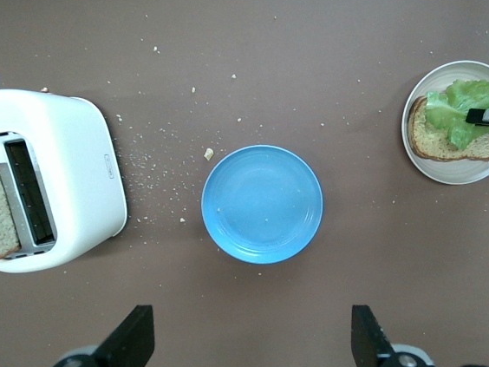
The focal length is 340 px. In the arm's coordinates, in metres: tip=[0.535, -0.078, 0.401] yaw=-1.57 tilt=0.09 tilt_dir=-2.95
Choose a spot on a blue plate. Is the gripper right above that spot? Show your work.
Blue plate: at (261, 202)
Going straight down, the gripper lands at: (264, 180)
Error right in the picture ≈ -0.007 m
Error up in the picture ≈ -0.037 m
Picture right, in the arm's axes = (cos(yaw), sin(yaw)) = (cos(-1.57), sin(-1.57)) = (0.001, -1.000)
Picture up, in the arm's axes = (-sin(yaw), cos(yaw)) = (1.000, 0.001)
Move = error right × picture right + error up × picture up = -0.007 × (0.001, -1.000) + (-0.037) × (1.000, 0.001) = (-0.037, 0.007) m
New position = tip + move = (0.535, -0.078) + (-0.037, 0.007) = (0.498, -0.071) m
Distance to move = √((-0.037)² + 0.007²) = 0.038 m
Lined up (within 0.02 m)? 0.038 ≥ 0.02, so no
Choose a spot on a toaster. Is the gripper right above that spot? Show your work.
Toaster: at (55, 157)
Going straight down, the gripper lands at: (264, 180)
Error right in the picture ≈ -0.246 m
Error up in the picture ≈ 0.059 m
Picture right, in the arm's axes = (cos(yaw), sin(yaw)) = (cos(-1.57), sin(-1.57)) = (0.001, -1.000)
Picture up, in the arm's axes = (-sin(yaw), cos(yaw)) = (1.000, 0.001)
Move = error right × picture right + error up × picture up = -0.246 × (0.001, -1.000) + 0.059 × (1.000, 0.001) = (0.059, 0.246) m
New position = tip + move = (0.535, -0.078) + (0.059, 0.246) = (0.594, 0.168) m
Distance to move = √(0.059² + 0.246²) = 0.253 m
Lined up (within 0.02 m)? 0.253 ≥ 0.02, so no
